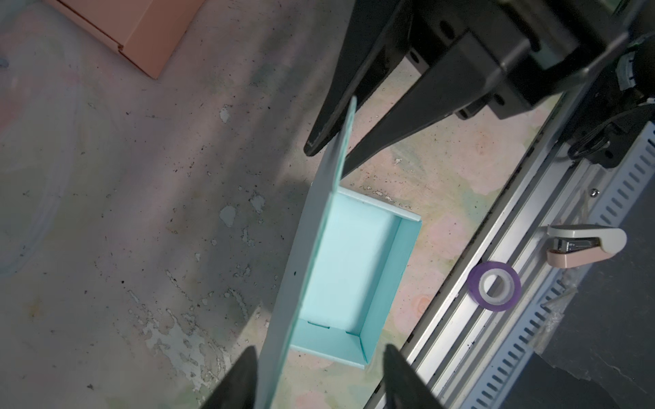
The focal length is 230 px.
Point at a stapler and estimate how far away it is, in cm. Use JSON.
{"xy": [583, 243], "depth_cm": 25.2}
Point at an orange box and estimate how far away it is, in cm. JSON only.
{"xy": [140, 27], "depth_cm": 20.2}
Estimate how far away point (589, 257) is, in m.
0.251
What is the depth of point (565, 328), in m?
0.279
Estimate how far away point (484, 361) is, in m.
0.279
